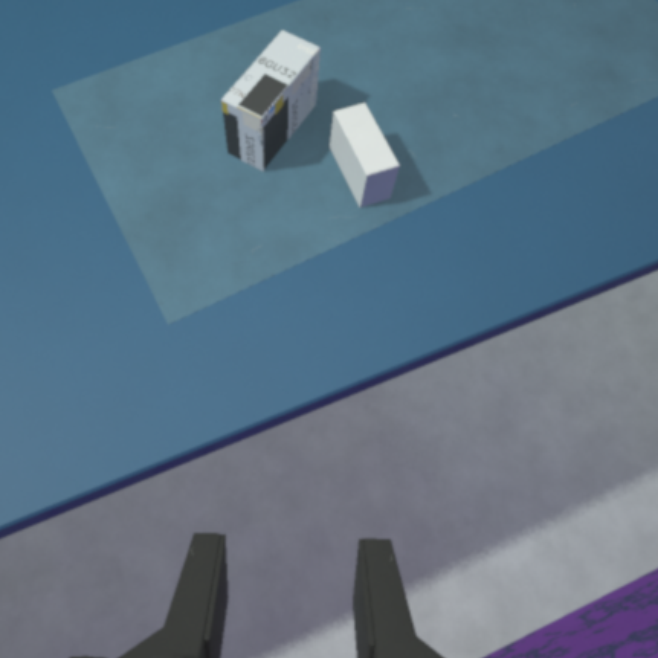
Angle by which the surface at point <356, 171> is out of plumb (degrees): 1°
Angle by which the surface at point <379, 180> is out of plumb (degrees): 0°
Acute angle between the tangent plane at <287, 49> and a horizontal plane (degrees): 0°
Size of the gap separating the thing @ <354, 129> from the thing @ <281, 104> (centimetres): 3.4 centimeters
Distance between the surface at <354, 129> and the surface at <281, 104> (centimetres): 6.1 centimeters
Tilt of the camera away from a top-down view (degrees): 24°
